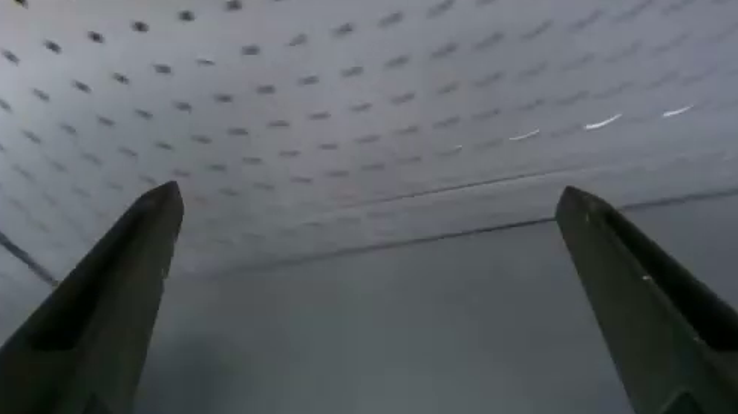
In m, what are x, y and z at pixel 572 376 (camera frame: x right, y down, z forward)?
(0.132, 0.110, 0.322)

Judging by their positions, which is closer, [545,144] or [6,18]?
[6,18]

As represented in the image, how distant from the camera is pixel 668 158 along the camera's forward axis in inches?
15.53

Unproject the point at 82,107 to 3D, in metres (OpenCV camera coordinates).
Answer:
(-0.212, -0.073, 0.347)

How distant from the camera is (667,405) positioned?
0.286ft

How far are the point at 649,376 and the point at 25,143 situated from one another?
42.9 cm

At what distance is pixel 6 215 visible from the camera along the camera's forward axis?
1.352 ft

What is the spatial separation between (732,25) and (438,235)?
0.803 feet

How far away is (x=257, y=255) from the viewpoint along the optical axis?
44.3 centimetres

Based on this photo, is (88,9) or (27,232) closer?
(88,9)

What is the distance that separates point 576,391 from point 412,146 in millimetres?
203

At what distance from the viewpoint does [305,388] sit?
1.138 ft

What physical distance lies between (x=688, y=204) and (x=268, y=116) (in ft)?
1.103

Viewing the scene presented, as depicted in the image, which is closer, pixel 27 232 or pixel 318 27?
pixel 318 27

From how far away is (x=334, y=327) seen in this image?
379 mm

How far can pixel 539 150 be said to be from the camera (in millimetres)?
389

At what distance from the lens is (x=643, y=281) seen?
0.311 ft

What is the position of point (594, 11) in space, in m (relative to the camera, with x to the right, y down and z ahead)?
(0.141, -0.122, 0.318)

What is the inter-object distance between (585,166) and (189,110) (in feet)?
1.017

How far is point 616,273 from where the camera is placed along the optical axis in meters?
0.103

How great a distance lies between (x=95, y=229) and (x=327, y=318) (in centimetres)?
23.0
